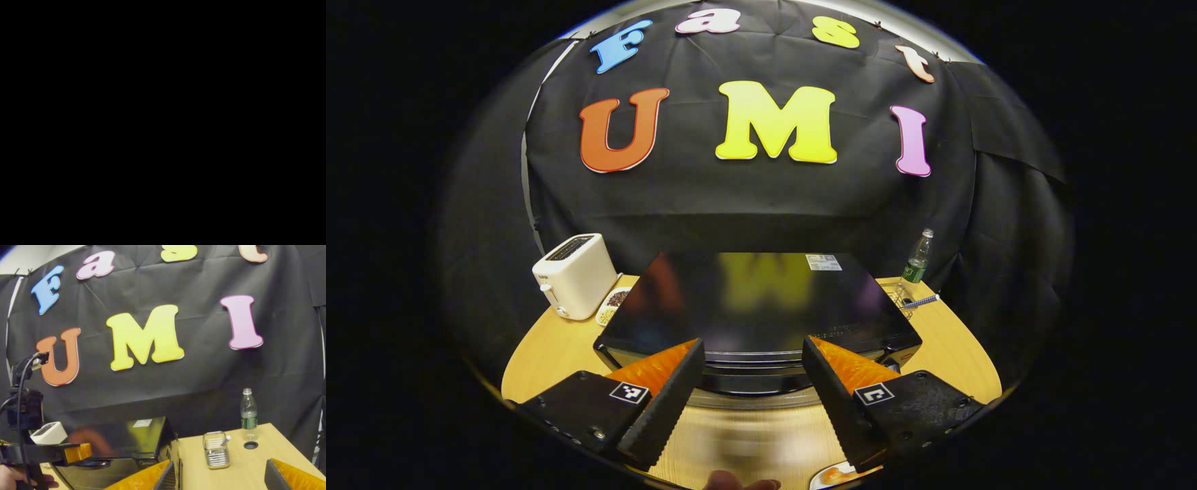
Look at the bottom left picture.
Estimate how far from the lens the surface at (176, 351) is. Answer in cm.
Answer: approximately 85.2 centimetres
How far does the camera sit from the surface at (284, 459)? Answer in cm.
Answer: approximately 38.3 centimetres
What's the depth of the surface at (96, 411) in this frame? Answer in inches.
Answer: approximately 34.8 inches
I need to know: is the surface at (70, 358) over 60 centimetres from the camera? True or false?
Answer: true
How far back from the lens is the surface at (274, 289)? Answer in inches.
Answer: approximately 29.6 inches
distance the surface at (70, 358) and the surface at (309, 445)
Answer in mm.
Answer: approximately 1511 millimetres
